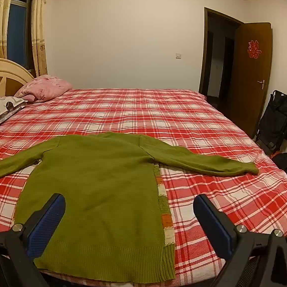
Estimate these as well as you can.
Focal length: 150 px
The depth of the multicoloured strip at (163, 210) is 339 mm.
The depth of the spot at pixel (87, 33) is 1693 mm.
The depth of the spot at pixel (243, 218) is 281 mm.
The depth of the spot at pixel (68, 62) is 1818 mm.
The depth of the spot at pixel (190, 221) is 314 mm.
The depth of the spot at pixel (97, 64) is 1971 mm.
